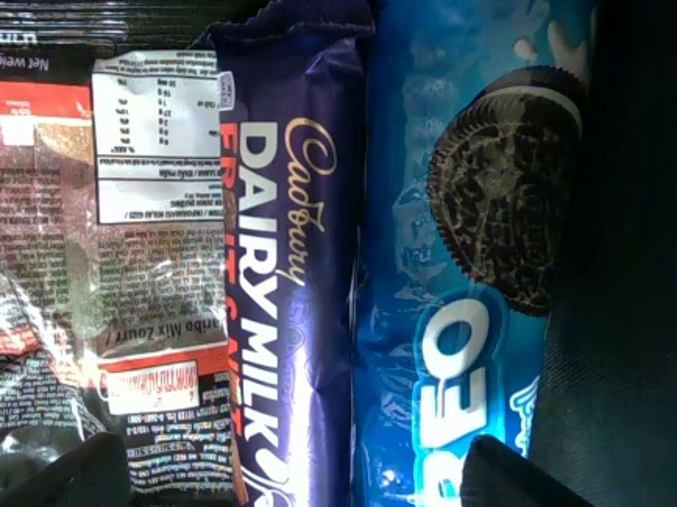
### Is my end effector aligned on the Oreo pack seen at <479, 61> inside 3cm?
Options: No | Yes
No

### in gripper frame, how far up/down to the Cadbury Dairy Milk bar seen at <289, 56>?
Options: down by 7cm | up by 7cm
up by 7cm

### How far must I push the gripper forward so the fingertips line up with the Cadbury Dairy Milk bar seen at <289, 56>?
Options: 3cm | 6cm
3cm

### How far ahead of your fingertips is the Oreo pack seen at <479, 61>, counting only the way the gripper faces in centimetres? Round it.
2cm.

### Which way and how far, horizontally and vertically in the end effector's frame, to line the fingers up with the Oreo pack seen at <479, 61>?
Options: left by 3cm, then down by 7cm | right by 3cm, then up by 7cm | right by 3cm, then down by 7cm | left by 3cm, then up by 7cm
right by 3cm, then up by 7cm

